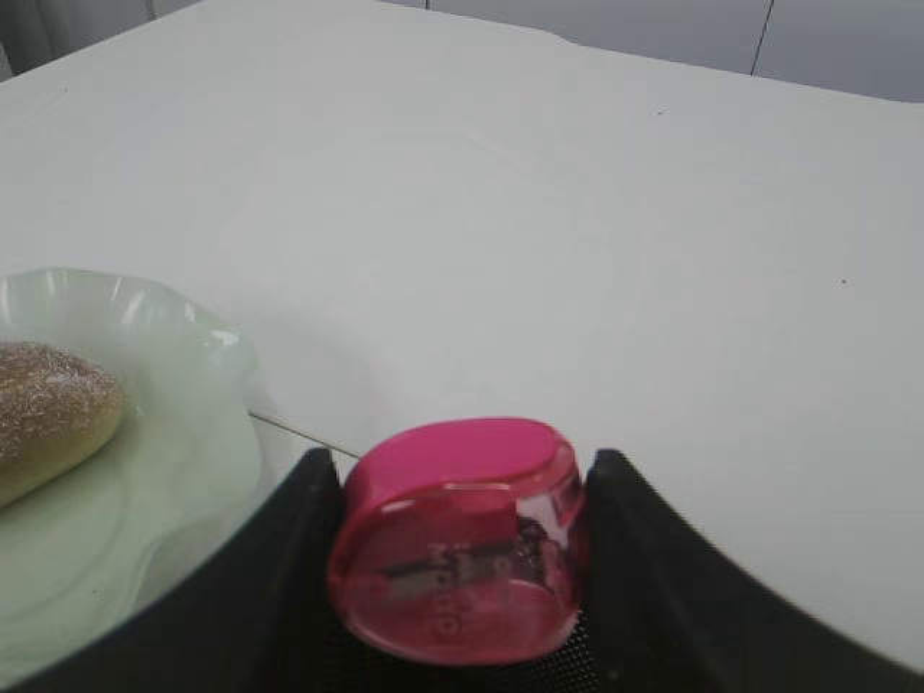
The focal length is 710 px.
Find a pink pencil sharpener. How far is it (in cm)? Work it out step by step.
Location: (459, 536)
Opposite edges: (450, 664), (461, 420)
Apparent size = sqrt((461 - 450)**2 + (664 - 420)**2) = 244 px
Physical size ~ 3.8 cm
Depth = focal length * physical size / apparent size = 710 * 3.8 / 244 = 11.1 cm
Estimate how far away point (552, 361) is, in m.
0.392
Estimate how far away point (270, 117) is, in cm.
62.0
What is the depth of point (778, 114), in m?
0.648
